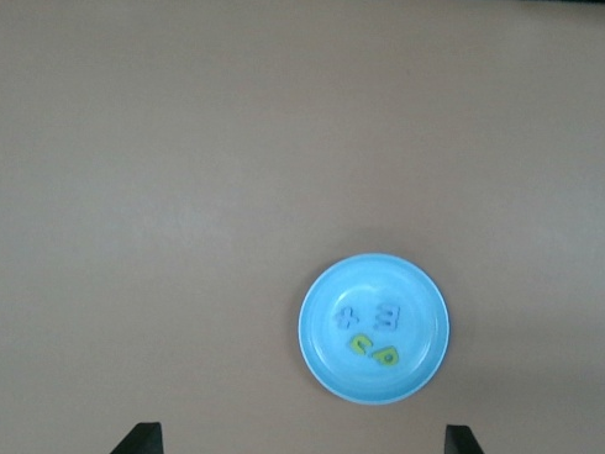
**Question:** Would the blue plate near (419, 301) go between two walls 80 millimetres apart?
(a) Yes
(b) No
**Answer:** (b)

